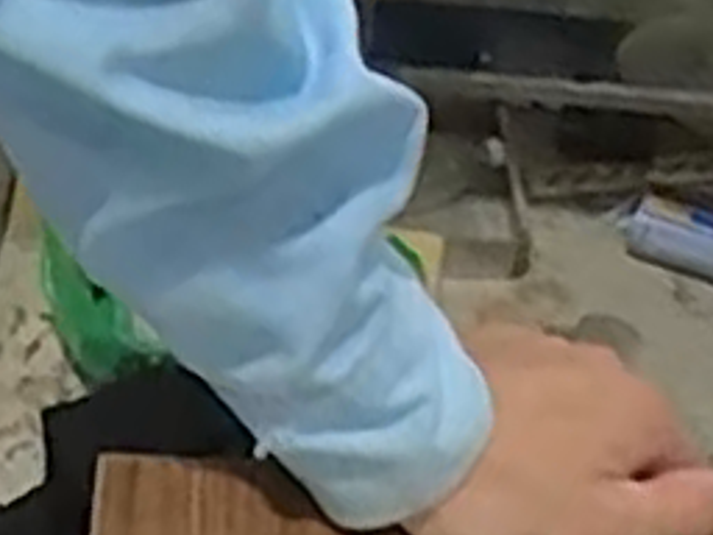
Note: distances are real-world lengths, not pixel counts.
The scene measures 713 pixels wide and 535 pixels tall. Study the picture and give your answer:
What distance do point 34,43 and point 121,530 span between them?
175 mm

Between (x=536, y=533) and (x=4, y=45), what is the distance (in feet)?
0.710

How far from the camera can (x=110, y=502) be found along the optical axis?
1.632ft

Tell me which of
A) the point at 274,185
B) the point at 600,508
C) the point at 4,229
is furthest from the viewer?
the point at 4,229

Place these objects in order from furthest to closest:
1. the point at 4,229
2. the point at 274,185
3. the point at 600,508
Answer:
the point at 4,229, the point at 600,508, the point at 274,185

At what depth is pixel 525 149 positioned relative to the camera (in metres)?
1.851

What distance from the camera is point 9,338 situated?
156.6cm

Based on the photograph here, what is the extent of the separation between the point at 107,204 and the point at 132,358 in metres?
1.044

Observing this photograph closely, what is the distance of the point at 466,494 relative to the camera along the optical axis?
47.6 centimetres

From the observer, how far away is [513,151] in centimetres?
184.4

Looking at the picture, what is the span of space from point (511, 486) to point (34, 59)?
19.4 centimetres

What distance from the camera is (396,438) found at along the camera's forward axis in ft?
1.491

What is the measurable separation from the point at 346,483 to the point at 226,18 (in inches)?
6.13

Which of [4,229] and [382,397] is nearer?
[382,397]

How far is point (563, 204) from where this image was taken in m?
1.801

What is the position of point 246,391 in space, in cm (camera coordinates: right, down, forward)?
(-3.2, 3.6, 46.1)

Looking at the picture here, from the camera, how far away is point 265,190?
1.353 feet

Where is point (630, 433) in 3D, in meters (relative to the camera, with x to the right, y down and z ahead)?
(0.085, 0.051, 0.490)

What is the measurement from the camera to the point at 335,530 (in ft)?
1.625

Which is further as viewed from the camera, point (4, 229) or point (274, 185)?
point (4, 229)

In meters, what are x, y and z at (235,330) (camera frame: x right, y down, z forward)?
(-0.034, 0.018, 0.438)

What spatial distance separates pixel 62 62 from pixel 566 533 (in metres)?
0.213
